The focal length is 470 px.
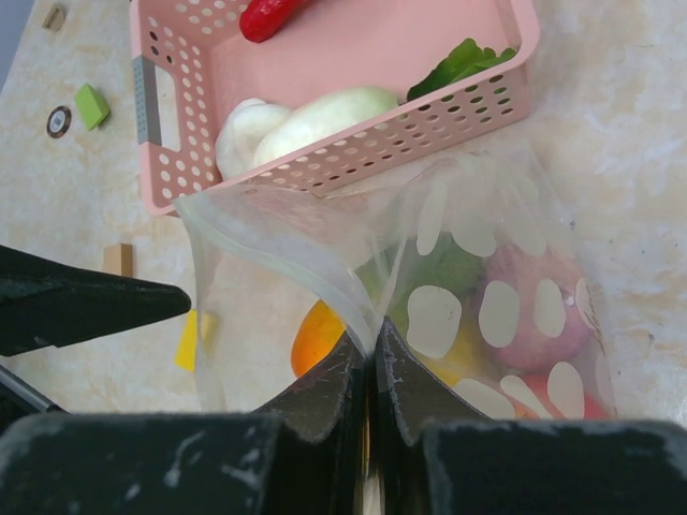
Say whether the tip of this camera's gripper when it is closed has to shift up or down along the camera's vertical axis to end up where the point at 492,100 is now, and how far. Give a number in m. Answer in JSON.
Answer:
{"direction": "up", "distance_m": 0.120}

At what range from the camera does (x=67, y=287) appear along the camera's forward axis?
6.56 inches

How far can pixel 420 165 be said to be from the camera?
1.152ft

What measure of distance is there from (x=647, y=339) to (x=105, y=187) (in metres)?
0.523

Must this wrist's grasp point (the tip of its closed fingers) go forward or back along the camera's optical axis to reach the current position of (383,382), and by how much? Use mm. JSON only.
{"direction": "back", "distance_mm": 57}

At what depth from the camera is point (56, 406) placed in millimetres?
504

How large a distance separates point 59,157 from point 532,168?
1.737 ft

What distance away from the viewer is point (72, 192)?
0.545 meters

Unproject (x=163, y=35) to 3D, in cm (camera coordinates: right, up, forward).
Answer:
(-15.9, 19.8, 42.8)

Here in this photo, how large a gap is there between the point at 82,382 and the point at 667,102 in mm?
561

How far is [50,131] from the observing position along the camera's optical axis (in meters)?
0.583

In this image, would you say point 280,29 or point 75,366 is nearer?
point 280,29

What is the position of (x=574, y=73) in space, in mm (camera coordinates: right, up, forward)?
(162, 129, 310)

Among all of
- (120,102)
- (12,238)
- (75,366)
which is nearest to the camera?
(75,366)

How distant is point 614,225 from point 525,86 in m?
0.105

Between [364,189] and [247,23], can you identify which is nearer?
[364,189]

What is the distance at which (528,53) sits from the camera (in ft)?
0.792

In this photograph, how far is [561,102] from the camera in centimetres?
31.1

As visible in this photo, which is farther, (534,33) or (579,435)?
(534,33)

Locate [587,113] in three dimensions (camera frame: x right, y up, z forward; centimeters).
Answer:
(16.6, 9.8, 30.2)

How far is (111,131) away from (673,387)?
56.9 centimetres

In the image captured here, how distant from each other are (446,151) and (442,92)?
0.085 m

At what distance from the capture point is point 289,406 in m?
0.080

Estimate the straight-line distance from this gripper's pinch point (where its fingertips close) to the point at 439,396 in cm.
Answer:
6.5

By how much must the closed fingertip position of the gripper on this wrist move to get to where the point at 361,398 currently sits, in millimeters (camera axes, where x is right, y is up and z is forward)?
(-6, -9, -50)

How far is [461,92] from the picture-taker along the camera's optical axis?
266mm

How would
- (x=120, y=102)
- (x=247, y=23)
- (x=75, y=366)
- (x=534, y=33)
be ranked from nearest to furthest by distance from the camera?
(x=534, y=33) → (x=247, y=23) → (x=75, y=366) → (x=120, y=102)
